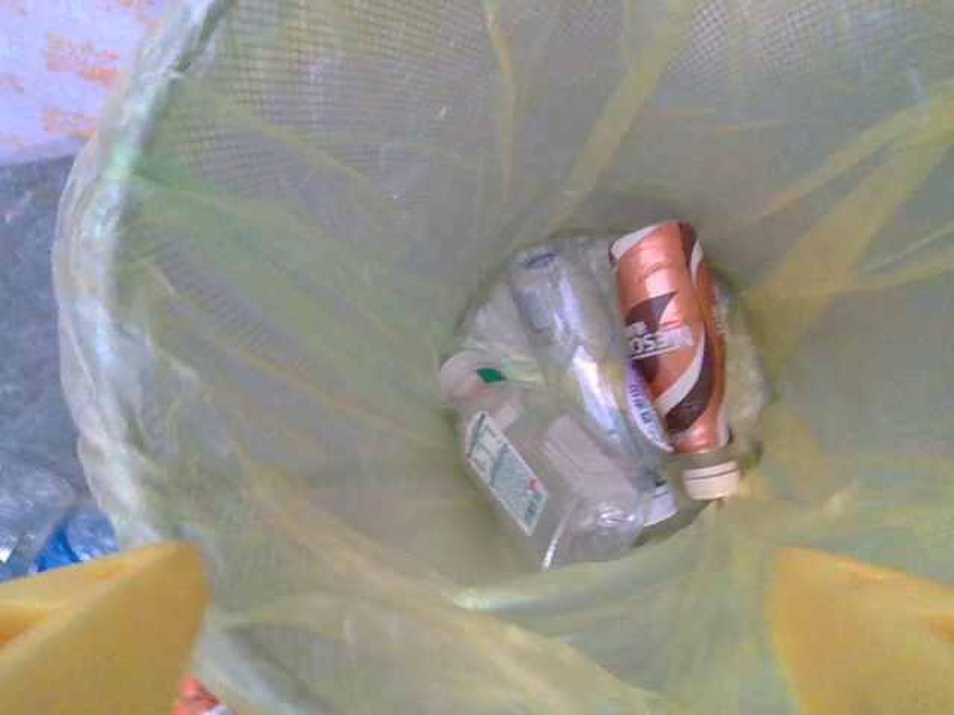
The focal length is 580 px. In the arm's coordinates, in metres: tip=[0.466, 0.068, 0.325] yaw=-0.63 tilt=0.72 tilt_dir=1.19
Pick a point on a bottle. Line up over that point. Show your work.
Bottle: at (564, 513)
Going straight down, the gripper lands at: (572, 519)
Error right in the picture ≈ -0.004 m
Error up in the picture ≈ 0.003 m
Picture right, in the arm's axes = (cos(yaw), sin(yaw)) = (cos(-0.63), sin(-0.63)) = (0.808, -0.589)
Picture up, in the arm's axes = (-sin(yaw), cos(yaw)) = (0.589, 0.808)
Move = error right × picture right + error up × picture up = -0.004 × (0.808, -0.589) + 0.003 × (0.589, 0.808) = (-0.001, 0.005) m
New position = tip + move = (0.466, 0.068) + (-0.001, 0.005) = (0.465, 0.073) m
Distance to move = √((-0.001)² + 0.005²) = 0.005 m
Already lined up (within 0.02 m)? 0.005 < 0.02, so yes
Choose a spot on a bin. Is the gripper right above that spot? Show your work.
Bin: at (306, 179)
Going straight down, the gripper lands at: (572, 519)
Error right in the picture ≈ -0.085 m
Error up in the picture ≈ 0.127 m
Picture right, in the arm's axes = (cos(yaw), sin(yaw)) = (cos(-0.63), sin(-0.63)) = (0.808, -0.589)
Picture up, in the arm's axes = (-sin(yaw), cos(yaw)) = (0.589, 0.808)
Move = error right × picture right + error up × picture up = -0.085 × (0.808, -0.589) + 0.127 × (0.589, 0.808) = (0.006, 0.153) m
New position = tip + move = (0.466, 0.068) + (0.006, 0.153) = (0.472, 0.221) m
Distance to move = √(0.006² + 0.153²) = 0.153 m
Lined up (within 0.02 m)? 0.153 ≥ 0.02, so no
